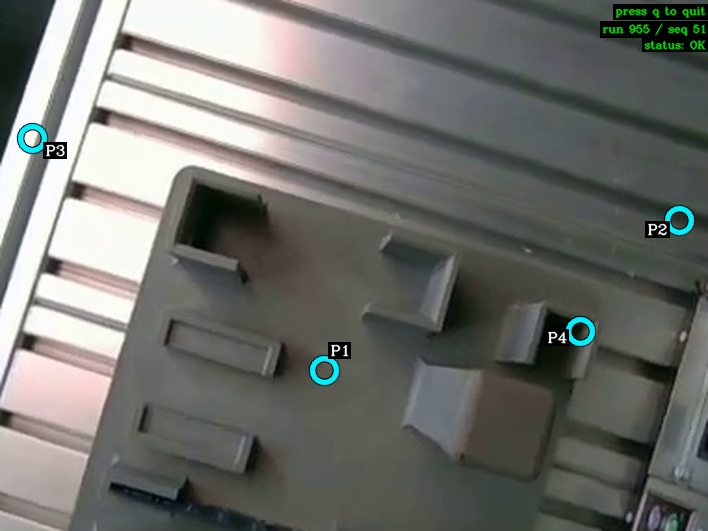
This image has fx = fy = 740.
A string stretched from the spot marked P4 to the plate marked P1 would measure 12.0 centimetres.
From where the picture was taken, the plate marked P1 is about 35.7 centimetres away.
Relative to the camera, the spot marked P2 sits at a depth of 38.6 centimetres.
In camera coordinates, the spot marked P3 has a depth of 36.6 centimetres.
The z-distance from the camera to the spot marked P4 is 34.0 centimetres.
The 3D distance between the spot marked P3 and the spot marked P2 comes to 33.0 centimetres.
